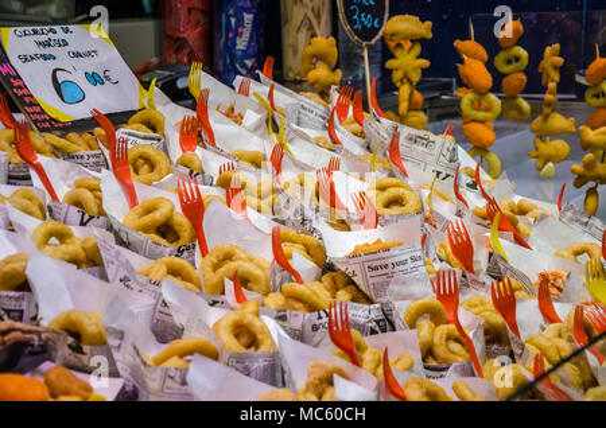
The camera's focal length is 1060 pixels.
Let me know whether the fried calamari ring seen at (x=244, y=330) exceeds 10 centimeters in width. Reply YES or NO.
NO
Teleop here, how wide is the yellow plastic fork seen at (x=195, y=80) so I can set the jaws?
2.3 centimeters
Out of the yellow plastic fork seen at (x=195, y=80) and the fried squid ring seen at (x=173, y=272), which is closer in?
the fried squid ring
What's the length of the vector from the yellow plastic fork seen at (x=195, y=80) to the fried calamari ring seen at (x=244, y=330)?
83.3 centimeters
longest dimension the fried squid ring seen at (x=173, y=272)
6.5 centimeters
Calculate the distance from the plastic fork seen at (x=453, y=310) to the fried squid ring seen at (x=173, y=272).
30.5 centimeters
